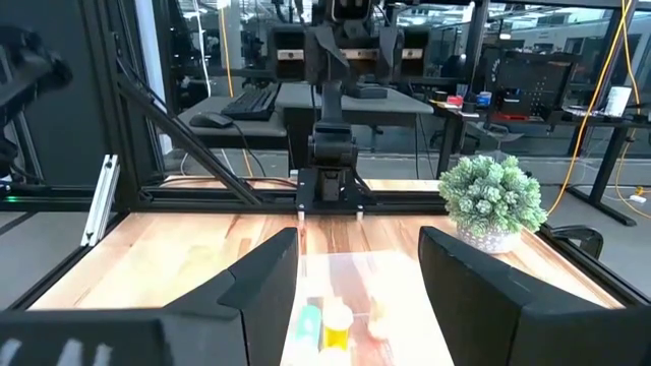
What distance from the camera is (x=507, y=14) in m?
3.368

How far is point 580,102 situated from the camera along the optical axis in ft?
7.439

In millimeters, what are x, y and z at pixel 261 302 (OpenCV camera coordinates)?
(-14, 24, 68)

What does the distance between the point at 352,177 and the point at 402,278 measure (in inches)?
9.15

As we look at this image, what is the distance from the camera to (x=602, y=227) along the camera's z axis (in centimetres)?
245.5

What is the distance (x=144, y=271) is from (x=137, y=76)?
305 mm

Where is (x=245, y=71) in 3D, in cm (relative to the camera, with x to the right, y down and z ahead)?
(-87.2, -113.0, 333.9)

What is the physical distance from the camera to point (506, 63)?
6.395 ft

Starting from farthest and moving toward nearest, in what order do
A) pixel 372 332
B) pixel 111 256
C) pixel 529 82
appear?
pixel 529 82 > pixel 111 256 > pixel 372 332

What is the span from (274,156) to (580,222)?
2.606m

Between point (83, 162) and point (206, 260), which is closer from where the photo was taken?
point (206, 260)

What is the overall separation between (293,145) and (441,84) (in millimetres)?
2826

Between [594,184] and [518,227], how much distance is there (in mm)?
3101

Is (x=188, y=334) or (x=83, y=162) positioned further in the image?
(x=83, y=162)

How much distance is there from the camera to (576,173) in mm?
3260

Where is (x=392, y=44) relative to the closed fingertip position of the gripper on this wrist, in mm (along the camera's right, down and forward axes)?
(50, -159, 225)

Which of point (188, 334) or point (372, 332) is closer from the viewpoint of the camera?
point (188, 334)

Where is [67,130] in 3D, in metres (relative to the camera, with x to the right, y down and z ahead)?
(-1.710, -0.341, 2.120)

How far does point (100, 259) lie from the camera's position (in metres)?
0.445

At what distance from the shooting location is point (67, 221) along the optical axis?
53.3cm

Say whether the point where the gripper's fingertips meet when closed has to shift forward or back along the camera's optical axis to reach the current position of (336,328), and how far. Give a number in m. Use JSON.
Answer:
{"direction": "forward", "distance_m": 0.172}

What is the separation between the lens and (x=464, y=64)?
3.446 meters

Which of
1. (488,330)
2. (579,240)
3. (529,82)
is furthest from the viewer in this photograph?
(529,82)

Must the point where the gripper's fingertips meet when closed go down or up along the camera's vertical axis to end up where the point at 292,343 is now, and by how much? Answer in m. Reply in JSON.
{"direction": "down", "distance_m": 0.140}

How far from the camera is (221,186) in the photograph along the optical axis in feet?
2.218

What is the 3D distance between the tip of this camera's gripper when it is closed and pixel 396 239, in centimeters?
44.1

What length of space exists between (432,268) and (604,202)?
11.915ft
